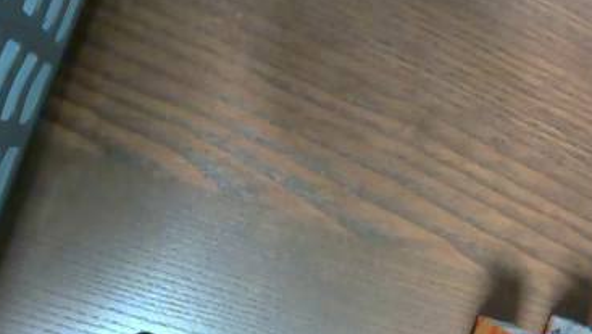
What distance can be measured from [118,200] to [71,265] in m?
0.039

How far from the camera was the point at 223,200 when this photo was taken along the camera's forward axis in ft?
0.934

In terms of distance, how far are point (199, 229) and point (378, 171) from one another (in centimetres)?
10.1

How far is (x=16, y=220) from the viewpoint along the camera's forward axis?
0.277 meters

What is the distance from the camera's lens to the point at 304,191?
288 millimetres

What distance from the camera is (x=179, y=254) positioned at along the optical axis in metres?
0.282

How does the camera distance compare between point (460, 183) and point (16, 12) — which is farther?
point (460, 183)

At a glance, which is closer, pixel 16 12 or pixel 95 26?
pixel 16 12

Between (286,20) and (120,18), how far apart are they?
0.083 meters

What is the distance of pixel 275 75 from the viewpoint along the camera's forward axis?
0.945 feet

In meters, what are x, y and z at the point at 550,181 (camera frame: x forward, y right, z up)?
(0.300, 0.155, -0.009)

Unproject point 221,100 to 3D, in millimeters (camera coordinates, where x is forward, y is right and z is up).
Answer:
(286, -38, 35)

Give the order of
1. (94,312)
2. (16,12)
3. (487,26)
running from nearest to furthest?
1. (16,12)
2. (94,312)
3. (487,26)

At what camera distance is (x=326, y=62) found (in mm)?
290

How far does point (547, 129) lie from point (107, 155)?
247 millimetres

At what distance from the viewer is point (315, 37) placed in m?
0.290

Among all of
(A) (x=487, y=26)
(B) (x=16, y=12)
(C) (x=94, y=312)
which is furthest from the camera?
(A) (x=487, y=26)

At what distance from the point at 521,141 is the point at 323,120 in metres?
0.120

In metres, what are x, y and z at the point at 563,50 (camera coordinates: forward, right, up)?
(0.302, 0.164, 0.072)

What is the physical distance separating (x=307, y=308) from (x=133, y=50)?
16.2 centimetres

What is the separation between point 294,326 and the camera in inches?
11.26

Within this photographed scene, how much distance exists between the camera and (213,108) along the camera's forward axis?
0.935 ft

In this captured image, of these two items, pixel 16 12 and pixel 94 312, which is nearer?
pixel 16 12
